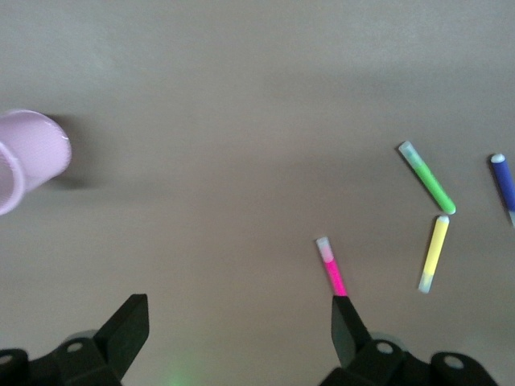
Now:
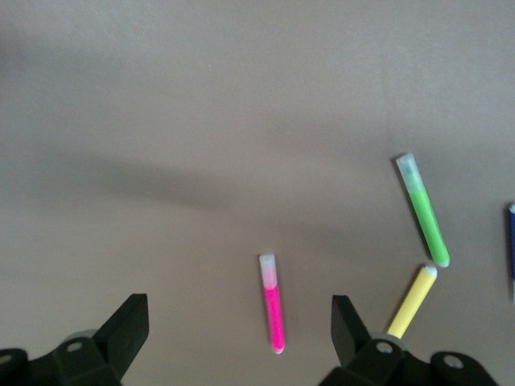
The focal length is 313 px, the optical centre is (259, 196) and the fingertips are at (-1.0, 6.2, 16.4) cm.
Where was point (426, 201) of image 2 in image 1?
[428, 171]
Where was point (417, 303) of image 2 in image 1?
[439, 245]
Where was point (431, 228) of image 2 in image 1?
[437, 190]
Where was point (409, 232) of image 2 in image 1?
[421, 195]
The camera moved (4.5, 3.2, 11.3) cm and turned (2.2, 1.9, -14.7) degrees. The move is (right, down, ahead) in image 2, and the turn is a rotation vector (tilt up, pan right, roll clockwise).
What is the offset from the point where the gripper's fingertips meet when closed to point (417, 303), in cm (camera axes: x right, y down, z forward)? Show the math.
Match in image 1: (439, 245)
Lens distortion: small
Corrected for the turn = (439, 245) rotated by (-2.2, -1.9, 14.7) degrees = (408, 299)
Parallax in x = 408 - 417 = -9 px, too small to triangulate
Depth by eye ~ 34.2 cm
Right of the camera ~ 17.4 cm
Down from the camera ~ 11.9 cm
Offset = (right, down, depth) - fingertips = (17.4, 11.9, 34.2) - (-1.0, 6.2, 16.4) = (18.4, 5.7, 17.8) cm
Between the fingers? no
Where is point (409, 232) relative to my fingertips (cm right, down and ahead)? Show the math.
Match in image 1: (421, 195)
Lens distortion: small
Corrected for the turn = (421, 195) rotated by (-2.2, -1.9, 14.7) degrees = (402, 246)
Parallax in y = 246 - 232 = 14 px
Pixels from centre = 246 - 196 = 50 px
Depth = (focal length * move down - pixels from centre * move ahead) / parallax = (313 * 3.2 - 50 * 11.3) / 14 = (1001.6 - 565) / 14 = 436.6 / 14 = 31.2 cm
Right of the camera ~ 15.0 cm
Down from the camera ~ 3.7 cm
Offset = (right, down, depth) - fingertips = (15.0, 3.7, 31.2) - (-1.0, 6.2, 16.4) = (16.0, -2.5, 14.8) cm
Between the fingers? no
